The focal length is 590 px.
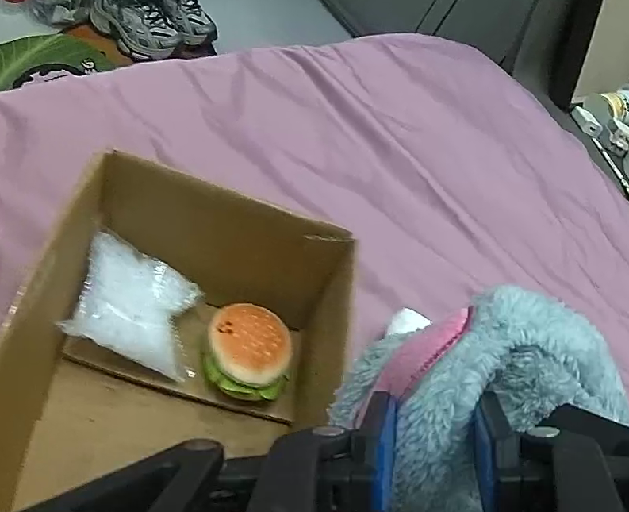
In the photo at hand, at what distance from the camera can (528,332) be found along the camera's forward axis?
5.79 inches

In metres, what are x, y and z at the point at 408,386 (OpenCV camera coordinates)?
(0.023, 0.032, 0.142)

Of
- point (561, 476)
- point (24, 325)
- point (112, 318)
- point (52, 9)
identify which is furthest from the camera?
point (52, 9)

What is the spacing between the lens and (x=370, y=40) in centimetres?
67.9

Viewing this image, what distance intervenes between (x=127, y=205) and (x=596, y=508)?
30.4cm

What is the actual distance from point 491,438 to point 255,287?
0.260 metres

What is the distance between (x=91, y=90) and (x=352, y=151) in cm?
23.8

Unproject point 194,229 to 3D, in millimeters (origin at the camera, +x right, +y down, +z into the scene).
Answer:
(-69, -15, 335)

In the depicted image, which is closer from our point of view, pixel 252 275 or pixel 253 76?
pixel 252 275

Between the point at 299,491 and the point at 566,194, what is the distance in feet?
2.021

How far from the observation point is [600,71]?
0.900m

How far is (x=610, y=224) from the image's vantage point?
61.8 centimetres

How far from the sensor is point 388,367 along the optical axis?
15.1 cm

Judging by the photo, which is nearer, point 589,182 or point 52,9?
point 589,182

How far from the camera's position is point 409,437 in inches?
5.19

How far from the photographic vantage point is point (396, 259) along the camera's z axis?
45.5 centimetres

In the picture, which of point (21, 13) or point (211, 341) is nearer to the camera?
point (211, 341)

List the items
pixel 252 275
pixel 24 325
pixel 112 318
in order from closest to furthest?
pixel 24 325
pixel 112 318
pixel 252 275

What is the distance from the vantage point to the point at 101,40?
1193 millimetres

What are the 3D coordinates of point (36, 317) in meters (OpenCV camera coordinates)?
(-0.134, 0.028, 0.260)

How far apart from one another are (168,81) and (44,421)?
0.316m

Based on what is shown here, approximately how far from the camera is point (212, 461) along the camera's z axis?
94 millimetres

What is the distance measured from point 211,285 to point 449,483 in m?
0.252
